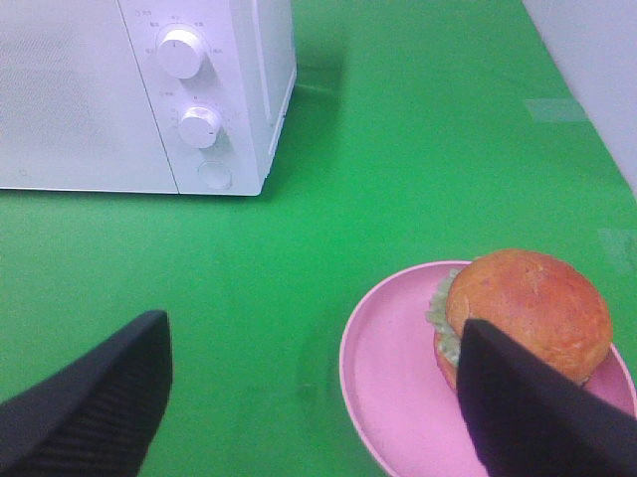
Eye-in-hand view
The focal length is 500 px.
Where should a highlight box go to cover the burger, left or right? right
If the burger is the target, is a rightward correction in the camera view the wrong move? no
